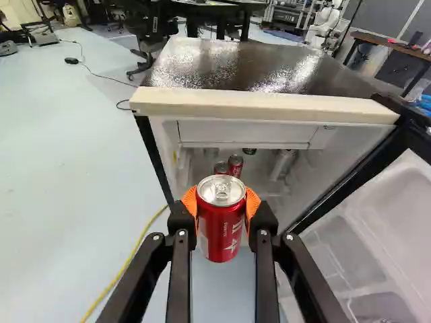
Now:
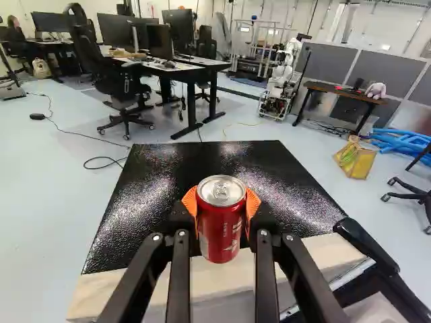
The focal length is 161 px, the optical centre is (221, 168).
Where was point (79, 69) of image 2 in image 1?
[106, 17]
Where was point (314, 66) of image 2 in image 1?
[365, 15]
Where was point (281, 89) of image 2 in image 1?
[322, 39]
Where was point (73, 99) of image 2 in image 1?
[102, 47]
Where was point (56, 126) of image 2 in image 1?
[89, 70]
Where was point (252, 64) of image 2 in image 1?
[291, 13]
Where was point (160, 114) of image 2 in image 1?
hidden
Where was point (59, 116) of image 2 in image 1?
[91, 61]
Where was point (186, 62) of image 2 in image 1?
[218, 0]
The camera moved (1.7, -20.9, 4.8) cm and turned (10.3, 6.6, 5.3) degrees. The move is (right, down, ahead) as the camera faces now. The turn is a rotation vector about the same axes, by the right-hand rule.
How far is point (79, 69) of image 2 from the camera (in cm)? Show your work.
In image 1: (106, 17)
Lens distortion: too large to triangulate
Depth ≈ 410.1 cm
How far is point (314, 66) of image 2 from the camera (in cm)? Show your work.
In image 1: (365, 15)
Lens distortion: too large to triangulate
Depth ≈ 266.9 cm
